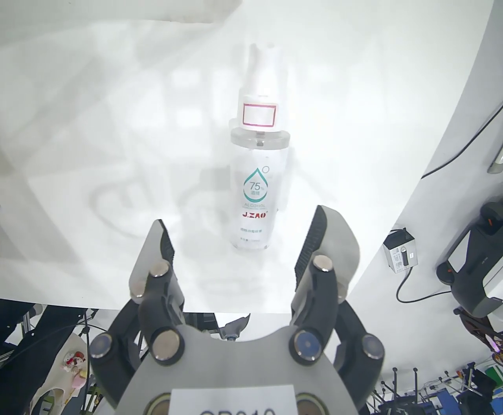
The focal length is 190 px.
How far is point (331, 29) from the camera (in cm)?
11.0
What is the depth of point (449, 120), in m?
0.14
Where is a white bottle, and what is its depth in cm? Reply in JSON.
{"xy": [261, 143], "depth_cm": 11.6}
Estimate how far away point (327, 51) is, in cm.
11.7
